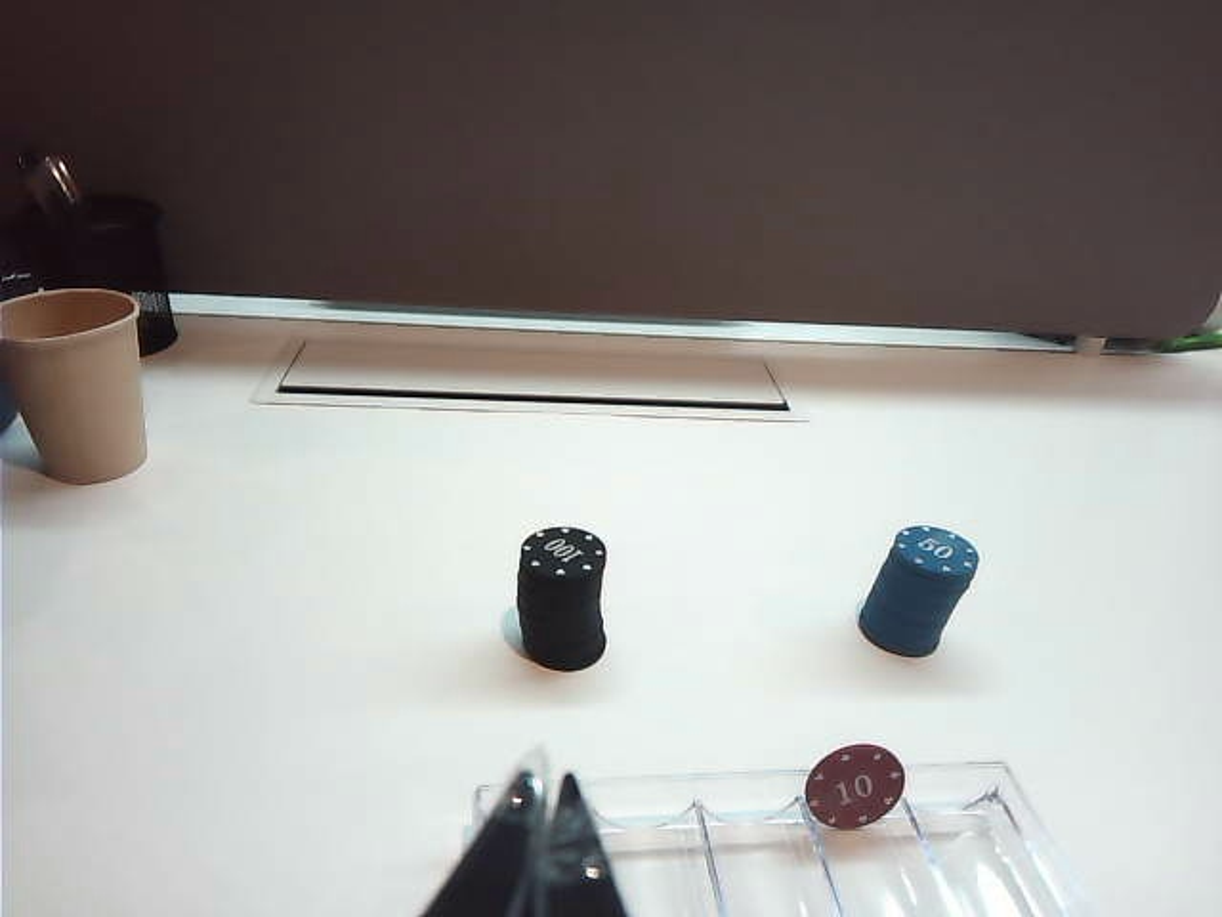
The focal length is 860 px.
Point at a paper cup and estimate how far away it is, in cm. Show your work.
Position in the image: (75, 383)
Edge pixels: (66, 289), (78, 483)
Size in the image = sqrt((78 - 66)^2 + (483 - 289)^2) = 194 px
Actual size: about 11.0 cm
Depth = focal length * actual size / size in the image = 860 * 11.0 / 194 = 48.8 cm
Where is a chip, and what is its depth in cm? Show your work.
Position in the image: (854, 784)
Edge pixels: (804, 787), (905, 787)
Size in the image = 905 - 804 = 101 px
Actual size: about 3.9 cm
Depth = focal length * actual size / size in the image = 860 * 3.9 / 101 = 33.2 cm
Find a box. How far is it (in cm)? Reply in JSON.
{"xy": [955, 849], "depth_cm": 32.7}
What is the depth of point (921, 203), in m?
0.707
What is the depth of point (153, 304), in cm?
64.2
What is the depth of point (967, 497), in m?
0.559
